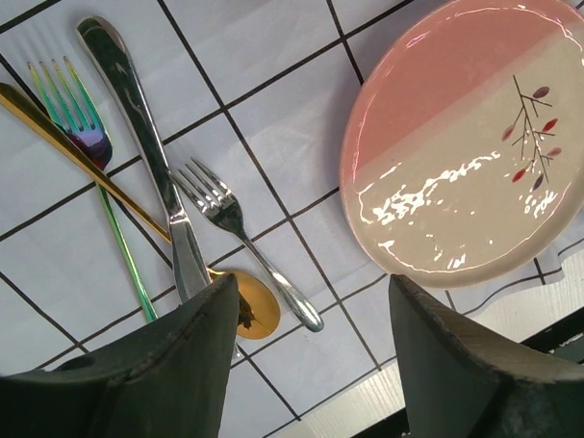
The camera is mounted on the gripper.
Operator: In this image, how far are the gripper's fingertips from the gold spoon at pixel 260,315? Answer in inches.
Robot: 5.7 inches
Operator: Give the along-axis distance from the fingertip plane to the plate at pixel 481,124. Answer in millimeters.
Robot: 158 millimeters
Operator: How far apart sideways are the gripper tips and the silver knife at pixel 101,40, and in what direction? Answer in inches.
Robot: 4.2 inches to the left
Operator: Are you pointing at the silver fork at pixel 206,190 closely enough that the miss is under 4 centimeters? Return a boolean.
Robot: false
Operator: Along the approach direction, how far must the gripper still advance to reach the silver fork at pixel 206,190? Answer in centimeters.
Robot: 10.1 centimeters
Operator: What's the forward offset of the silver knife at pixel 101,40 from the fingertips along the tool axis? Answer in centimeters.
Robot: 12.7 centimeters
